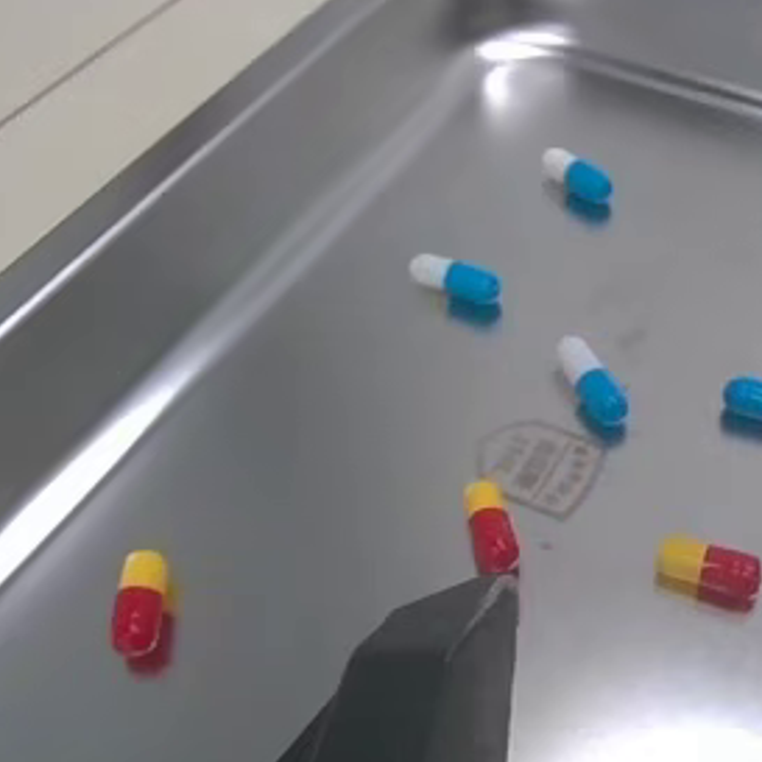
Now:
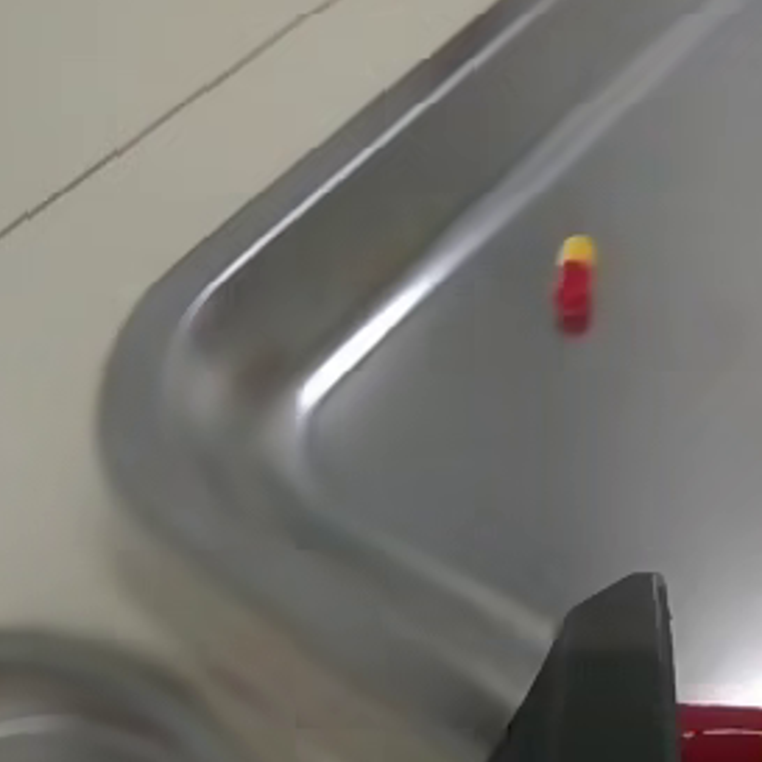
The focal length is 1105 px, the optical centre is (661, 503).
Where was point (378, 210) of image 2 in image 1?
out of view
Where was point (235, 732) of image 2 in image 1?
out of view
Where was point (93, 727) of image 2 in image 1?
out of view
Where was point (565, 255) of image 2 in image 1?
[126, 579]
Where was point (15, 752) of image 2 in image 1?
out of view
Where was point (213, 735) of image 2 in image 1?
out of view
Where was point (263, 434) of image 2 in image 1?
out of view
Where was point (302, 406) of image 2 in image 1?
out of view
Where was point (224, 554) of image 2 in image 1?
out of view
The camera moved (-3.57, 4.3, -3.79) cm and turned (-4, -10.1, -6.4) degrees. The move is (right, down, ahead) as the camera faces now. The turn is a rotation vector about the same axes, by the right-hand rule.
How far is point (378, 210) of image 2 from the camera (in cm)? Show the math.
In image 1: out of view, so can't triangulate
Estimated depth ≈ 21.9 cm
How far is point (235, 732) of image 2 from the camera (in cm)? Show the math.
In image 1: out of view, so can't triangulate
Estimated depth ≈ 17.1 cm
